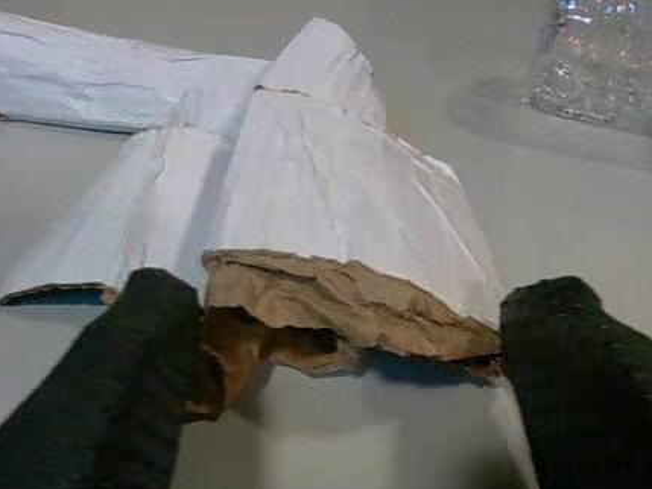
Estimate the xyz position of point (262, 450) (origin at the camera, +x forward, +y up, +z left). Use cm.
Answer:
(10.6, -3.6, 1.1)

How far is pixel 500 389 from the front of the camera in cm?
11.7

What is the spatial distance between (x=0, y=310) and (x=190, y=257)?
4.5 cm

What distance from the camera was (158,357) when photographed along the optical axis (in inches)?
2.99

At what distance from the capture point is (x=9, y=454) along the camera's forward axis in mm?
60

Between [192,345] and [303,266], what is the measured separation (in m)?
0.02

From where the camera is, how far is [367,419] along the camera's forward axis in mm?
111

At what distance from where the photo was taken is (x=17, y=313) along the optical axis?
0.13 m

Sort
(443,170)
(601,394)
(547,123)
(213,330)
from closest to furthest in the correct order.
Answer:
1. (601,394)
2. (213,330)
3. (443,170)
4. (547,123)

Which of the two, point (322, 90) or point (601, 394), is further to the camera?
point (322, 90)

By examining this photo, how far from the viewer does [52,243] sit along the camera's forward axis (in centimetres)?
13.4

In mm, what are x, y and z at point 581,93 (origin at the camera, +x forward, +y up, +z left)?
(206, 50, -85)

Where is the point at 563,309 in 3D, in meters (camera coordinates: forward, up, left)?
(0.087, -0.009, -0.033)

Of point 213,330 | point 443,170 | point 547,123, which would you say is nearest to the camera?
point 213,330

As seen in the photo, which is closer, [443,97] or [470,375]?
[470,375]

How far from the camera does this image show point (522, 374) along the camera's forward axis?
0.304 ft

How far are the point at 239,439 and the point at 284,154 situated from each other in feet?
0.19

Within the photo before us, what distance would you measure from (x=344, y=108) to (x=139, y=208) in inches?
2.21

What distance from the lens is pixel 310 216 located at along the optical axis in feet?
0.36

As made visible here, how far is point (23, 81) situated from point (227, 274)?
0.12 m

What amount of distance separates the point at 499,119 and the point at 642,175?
0.167 feet

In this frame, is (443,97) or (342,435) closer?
(342,435)

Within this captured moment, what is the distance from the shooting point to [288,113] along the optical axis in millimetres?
144
